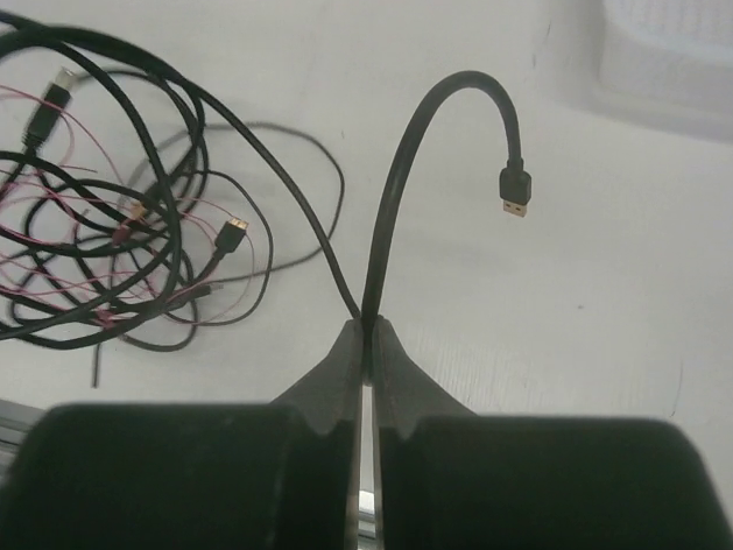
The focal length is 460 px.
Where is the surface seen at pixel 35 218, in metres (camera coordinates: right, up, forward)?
(-0.307, 0.052, 0.417)

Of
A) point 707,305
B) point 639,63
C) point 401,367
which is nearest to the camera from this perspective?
point 401,367

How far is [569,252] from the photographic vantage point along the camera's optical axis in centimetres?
40.2

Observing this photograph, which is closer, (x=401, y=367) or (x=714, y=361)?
(x=401, y=367)

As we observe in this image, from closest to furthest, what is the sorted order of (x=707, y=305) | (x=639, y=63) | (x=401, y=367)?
(x=401, y=367) → (x=639, y=63) → (x=707, y=305)

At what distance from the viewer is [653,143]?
425mm

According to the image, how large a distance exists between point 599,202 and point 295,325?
0.30 m

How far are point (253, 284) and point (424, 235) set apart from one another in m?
0.16

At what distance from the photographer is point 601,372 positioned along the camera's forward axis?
14.81 inches

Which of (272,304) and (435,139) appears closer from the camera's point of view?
(272,304)

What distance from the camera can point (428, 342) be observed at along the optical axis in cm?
38.4

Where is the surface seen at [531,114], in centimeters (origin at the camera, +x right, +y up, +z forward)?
(16.0, 15.5, 43.4)

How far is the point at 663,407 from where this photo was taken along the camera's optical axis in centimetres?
36.9

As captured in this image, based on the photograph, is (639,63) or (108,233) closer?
(639,63)

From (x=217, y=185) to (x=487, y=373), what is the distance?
0.30 m

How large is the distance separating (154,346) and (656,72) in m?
0.47

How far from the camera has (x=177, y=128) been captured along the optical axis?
437 millimetres

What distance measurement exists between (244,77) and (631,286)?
0.41m

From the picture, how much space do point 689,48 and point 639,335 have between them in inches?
8.86

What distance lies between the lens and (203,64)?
0.45m

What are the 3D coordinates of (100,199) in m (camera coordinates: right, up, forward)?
(-0.238, 0.067, 0.403)

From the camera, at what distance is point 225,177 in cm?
42.2

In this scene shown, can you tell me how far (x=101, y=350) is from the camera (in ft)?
1.27
